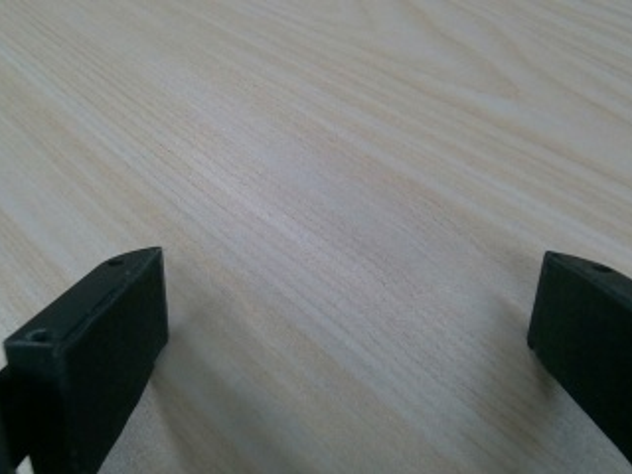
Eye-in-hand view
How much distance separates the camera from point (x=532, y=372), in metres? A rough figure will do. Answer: 0.10 metres
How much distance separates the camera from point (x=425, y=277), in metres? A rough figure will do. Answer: 0.11 metres
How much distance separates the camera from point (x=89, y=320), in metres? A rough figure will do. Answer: 0.06 metres
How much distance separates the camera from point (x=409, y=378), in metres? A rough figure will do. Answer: 0.10 metres
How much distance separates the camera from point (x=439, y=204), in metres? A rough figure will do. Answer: 0.12 metres
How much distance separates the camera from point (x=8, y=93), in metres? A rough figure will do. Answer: 0.14 metres
